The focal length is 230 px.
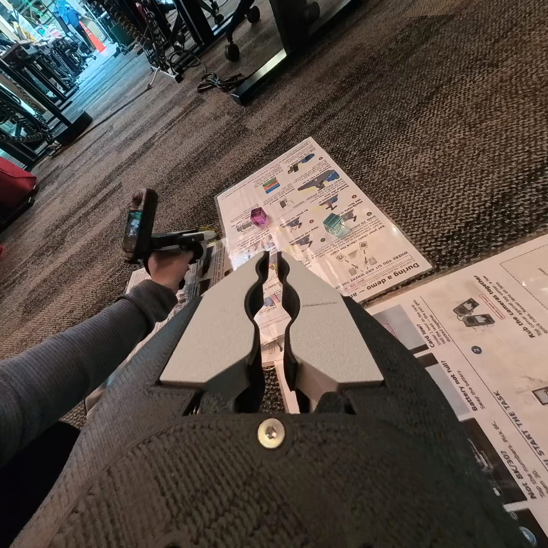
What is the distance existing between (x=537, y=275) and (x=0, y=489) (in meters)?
0.612

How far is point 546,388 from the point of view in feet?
0.716

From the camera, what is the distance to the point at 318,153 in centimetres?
52.1

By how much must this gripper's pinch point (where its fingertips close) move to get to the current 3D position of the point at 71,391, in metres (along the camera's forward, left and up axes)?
(0.145, 0.262, -0.166)

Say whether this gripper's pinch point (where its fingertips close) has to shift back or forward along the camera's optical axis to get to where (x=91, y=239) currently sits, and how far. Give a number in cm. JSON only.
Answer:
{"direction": "forward", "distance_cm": 69.3}

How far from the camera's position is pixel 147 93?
159.7cm

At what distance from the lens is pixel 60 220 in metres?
1.111

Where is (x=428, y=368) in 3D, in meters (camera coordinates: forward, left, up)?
(0.262, -0.176, -0.108)

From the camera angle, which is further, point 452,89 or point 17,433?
point 452,89

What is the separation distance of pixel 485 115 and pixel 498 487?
51.3cm

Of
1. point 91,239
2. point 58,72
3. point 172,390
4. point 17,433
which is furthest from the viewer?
point 58,72

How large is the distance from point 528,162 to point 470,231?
13.2 cm

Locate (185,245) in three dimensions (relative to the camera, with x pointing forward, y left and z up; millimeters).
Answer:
(447, 171, 55)

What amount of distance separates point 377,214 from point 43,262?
126.4 centimetres

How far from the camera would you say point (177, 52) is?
67.88 inches

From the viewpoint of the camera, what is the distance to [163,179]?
2.698ft

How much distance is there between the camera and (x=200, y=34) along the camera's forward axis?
54.30 inches

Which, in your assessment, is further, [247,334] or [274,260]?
[274,260]

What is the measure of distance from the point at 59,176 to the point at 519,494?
7.681 ft

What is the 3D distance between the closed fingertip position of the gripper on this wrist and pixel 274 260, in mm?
12

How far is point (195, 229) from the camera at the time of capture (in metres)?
0.591

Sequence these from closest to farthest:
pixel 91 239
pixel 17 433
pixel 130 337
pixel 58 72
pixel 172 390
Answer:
1. pixel 172 390
2. pixel 17 433
3. pixel 130 337
4. pixel 91 239
5. pixel 58 72

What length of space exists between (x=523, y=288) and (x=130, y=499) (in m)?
0.377

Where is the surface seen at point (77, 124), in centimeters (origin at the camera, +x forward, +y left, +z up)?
(198.0, 169.5, 128.9)

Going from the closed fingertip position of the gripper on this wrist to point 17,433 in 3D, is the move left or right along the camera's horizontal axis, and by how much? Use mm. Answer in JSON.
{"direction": "left", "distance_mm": 276}

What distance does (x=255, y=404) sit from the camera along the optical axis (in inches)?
12.80
